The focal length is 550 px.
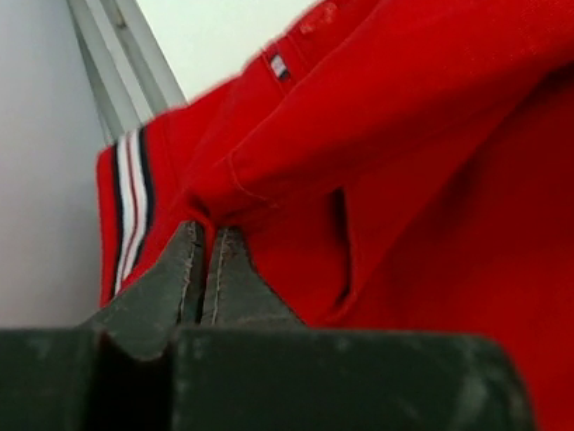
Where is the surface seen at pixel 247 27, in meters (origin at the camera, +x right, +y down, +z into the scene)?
(-0.022, -0.104, 0.296)

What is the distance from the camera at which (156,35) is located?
1.011 ft

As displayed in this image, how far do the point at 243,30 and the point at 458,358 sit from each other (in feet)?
0.937

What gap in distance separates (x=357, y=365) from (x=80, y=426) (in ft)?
0.064

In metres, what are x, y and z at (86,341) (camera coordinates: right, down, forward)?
(-0.014, 0.009, 0.039)

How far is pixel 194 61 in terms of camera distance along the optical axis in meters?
0.297

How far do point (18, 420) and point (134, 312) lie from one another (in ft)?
0.185

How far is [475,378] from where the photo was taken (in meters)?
0.034

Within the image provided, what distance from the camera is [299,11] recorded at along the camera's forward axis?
0.291m

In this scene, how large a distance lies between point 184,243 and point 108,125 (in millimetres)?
238

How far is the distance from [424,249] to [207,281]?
11.6 centimetres

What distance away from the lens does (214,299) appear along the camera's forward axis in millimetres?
93

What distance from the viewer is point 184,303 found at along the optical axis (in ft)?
0.298

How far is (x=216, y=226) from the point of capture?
0.136 m

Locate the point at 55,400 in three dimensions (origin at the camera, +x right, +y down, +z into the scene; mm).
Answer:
(-15, 12, 34)

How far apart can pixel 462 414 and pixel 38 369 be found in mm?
25

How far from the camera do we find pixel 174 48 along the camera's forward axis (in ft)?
0.992

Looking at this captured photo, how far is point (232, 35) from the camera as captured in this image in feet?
0.973
